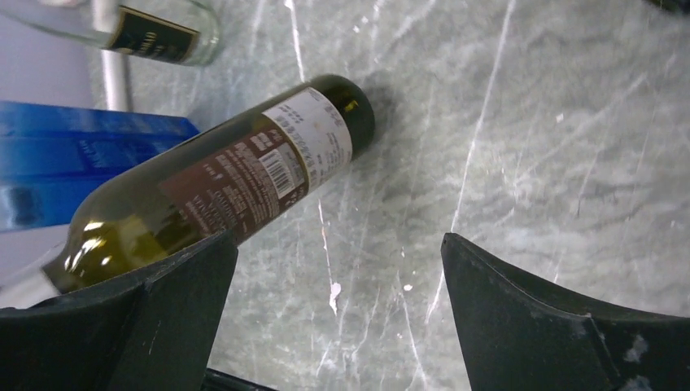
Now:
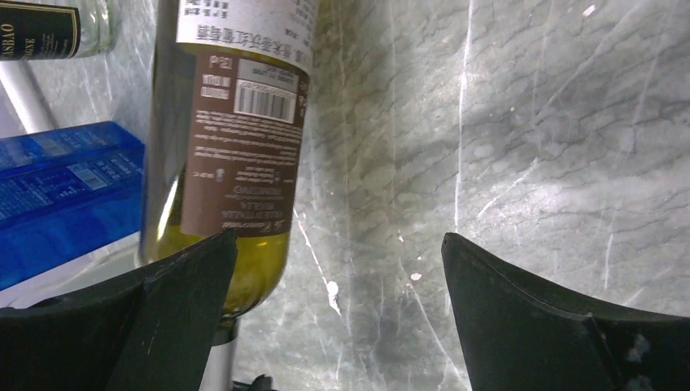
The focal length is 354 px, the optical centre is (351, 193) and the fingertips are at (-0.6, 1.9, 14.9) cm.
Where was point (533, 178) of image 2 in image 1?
[509, 223]
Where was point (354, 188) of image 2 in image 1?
[375, 208]
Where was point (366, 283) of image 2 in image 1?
[365, 288]
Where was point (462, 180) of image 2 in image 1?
[458, 216]
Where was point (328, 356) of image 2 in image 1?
[314, 352]
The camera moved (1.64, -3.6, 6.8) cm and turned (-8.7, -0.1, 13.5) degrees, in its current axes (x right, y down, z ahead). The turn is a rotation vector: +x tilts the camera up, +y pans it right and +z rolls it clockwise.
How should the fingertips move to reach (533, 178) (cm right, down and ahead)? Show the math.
In image 1: (509, 223)
Lens distortion: small
Without the rotation = (509, 223) rotated by (8.7, 0.1, -13.5) degrees = (507, 132)
Shift in y = 132 - 178 = -46 px
Pixels from centre = 132 - 193 = -61 px
Depth = (focal length * move down - pixels from centre * move ahead) / shift = (354 * (-3.6) - (-61) * 6.8) / (-46) = (-1274.4 - (-414.8)) / (-46) = -859.6 / (-46) = 18.7 cm
Right of the camera = (x - centre x) * depth / focal length = (533 - 351) * 18.7 / 354 = 9.6 cm
Down from the camera = (y - centre y) * depth / focal length = (178 - 193) * 18.7 / 354 = -0.8 cm
From the fingertips = (right, down, depth) - fingertips = (9.6, -0.8, 18.7) - (-0.6, 1.9, 14.9) = (10.2, -2.7, 3.8) cm
Between the fingers? no
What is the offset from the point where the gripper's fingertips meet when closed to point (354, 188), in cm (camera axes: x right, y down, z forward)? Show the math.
In image 1: (375, 208)
Lens distortion: small
Without the rotation = (375, 208) rotated by (8.7, 0.1, -13.5) degrees = (372, 148)
Shift in y = 148 - 188 = -40 px
Pixels from centre = 148 - 193 = -45 px
Depth = (focal length * move down - pixels from centre * move ahead) / shift = (354 * (-3.6) - (-45) * 6.8) / (-40) = (-1274.4 - (-306)) / (-40) = -968.4 / (-40) = 24.2 cm
Right of the camera = (x - centre x) * depth / focal length = (354 - 351) * 24.2 / 354 = 0.2 cm
Down from the camera = (y - centre y) * depth / focal length = (188 - 193) * 24.2 / 354 = -0.3 cm
From the fingertips = (right, down, depth) - fingertips = (0.2, -0.3, 24.2) - (-0.6, 1.9, 14.9) = (0.8, -2.2, 9.3) cm
Between the fingers? no
